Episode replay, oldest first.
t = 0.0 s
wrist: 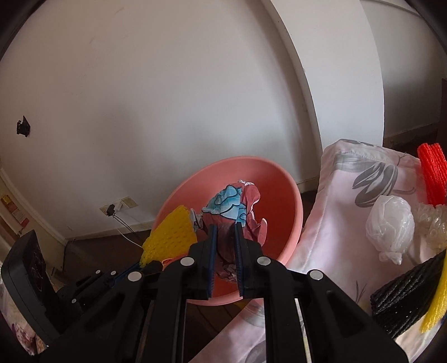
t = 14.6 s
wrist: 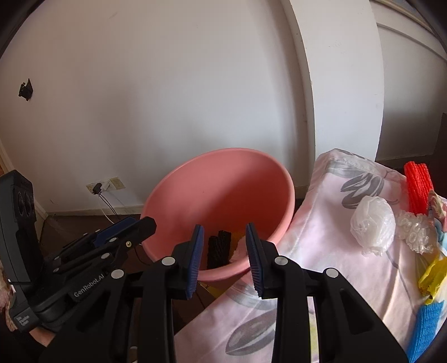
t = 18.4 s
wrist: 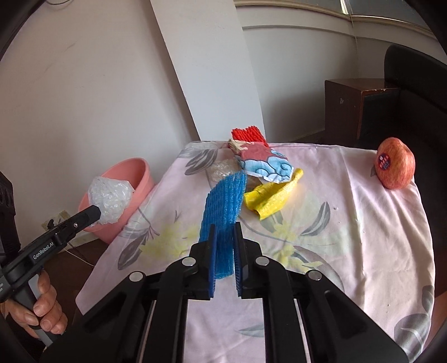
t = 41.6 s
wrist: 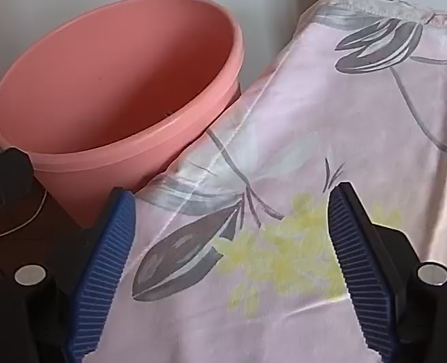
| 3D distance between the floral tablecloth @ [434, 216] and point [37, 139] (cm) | 33.9 |
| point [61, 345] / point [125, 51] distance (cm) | 39.9 |
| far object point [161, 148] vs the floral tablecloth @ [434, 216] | point [161, 148] |
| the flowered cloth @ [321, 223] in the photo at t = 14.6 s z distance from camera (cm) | 18.0 |
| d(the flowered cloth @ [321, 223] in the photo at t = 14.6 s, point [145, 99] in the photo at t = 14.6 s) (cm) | 67.9 |
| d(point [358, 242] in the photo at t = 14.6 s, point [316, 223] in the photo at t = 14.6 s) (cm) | 5.8 |
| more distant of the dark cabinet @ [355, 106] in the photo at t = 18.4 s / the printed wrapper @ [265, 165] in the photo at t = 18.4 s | dark cabinet |
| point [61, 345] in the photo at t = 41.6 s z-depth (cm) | 7.0 |
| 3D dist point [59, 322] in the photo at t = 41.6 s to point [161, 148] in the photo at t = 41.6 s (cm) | 20.0 |
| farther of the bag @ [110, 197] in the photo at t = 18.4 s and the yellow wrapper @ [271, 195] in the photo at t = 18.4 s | yellow wrapper |
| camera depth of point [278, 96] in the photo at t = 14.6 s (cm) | 50.7 |
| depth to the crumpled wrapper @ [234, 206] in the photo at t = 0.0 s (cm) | 12.9 |
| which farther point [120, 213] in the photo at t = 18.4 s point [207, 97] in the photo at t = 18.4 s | point [207, 97] in the photo at t = 18.4 s |
